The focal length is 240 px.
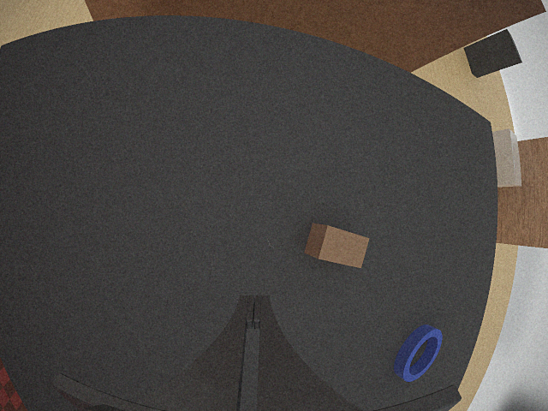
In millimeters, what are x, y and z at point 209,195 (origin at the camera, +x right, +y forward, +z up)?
(-59, 214, 9)

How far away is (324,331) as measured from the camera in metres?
0.26

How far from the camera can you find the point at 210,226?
0.21 m

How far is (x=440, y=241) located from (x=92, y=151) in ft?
1.56

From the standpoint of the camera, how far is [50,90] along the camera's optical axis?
0.15 meters

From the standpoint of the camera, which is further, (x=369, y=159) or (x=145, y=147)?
(x=369, y=159)

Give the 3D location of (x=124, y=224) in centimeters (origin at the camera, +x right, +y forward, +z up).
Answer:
(-13.5, 18.9, -1.7)

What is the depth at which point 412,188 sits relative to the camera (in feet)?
0.98

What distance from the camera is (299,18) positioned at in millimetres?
480

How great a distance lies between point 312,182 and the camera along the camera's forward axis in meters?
0.25

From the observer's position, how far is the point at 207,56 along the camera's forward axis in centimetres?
21.0

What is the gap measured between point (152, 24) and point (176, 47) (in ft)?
0.16

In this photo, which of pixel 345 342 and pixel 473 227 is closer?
pixel 345 342

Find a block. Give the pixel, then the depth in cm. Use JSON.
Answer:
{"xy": [336, 245], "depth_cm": 22.3}

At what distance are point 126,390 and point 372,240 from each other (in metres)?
0.35

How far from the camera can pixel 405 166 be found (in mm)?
295

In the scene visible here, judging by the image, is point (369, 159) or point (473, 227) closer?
point (369, 159)

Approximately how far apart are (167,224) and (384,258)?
0.25 metres
